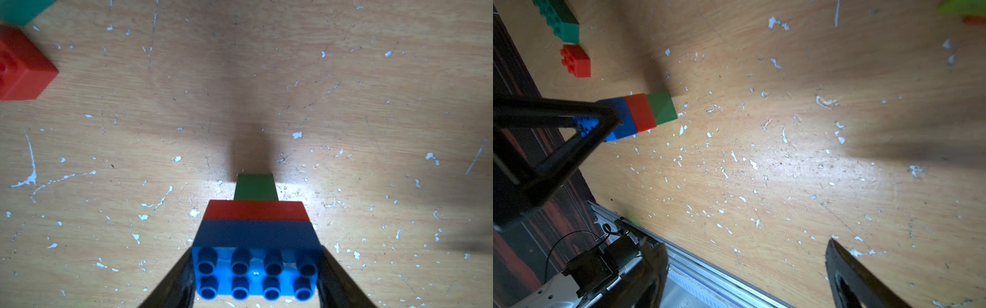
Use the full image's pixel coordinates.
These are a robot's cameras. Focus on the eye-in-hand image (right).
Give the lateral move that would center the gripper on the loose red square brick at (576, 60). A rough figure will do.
left: 0.25 m
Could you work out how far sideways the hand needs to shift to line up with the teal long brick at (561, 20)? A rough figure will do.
left: 0.25 m
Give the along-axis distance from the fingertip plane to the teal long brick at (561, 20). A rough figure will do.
approximately 0.22 m
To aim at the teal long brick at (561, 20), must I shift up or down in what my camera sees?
up
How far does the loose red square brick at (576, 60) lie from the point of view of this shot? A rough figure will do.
approximately 0.26 m
